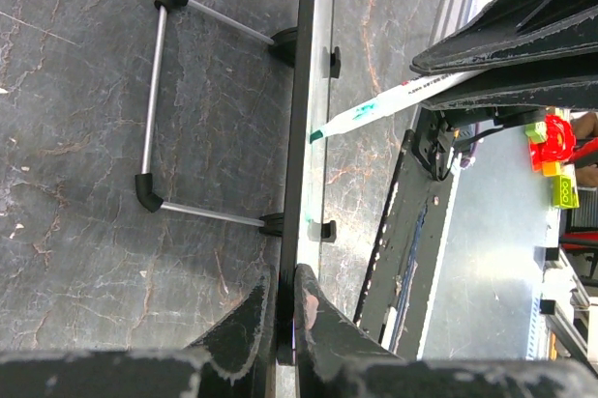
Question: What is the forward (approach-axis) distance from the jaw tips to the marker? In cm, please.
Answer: 7.3 cm.

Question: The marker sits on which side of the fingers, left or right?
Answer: Right.

